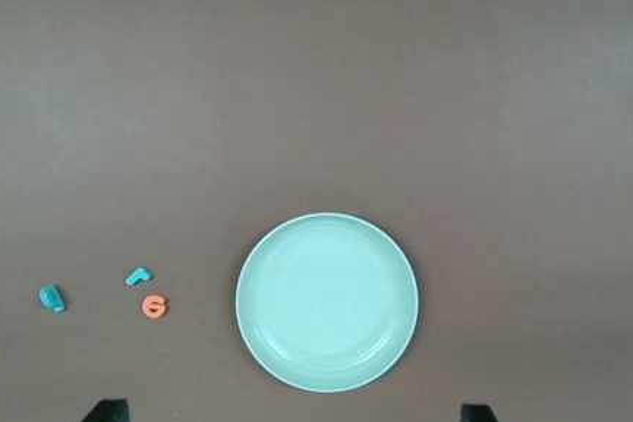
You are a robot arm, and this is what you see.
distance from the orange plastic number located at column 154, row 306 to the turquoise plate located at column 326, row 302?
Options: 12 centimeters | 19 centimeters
19 centimeters
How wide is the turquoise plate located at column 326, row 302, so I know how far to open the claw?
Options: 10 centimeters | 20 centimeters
20 centimeters
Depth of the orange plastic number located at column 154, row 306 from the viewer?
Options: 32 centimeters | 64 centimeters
64 centimeters
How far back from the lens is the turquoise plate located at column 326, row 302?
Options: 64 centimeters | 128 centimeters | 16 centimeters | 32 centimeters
64 centimeters
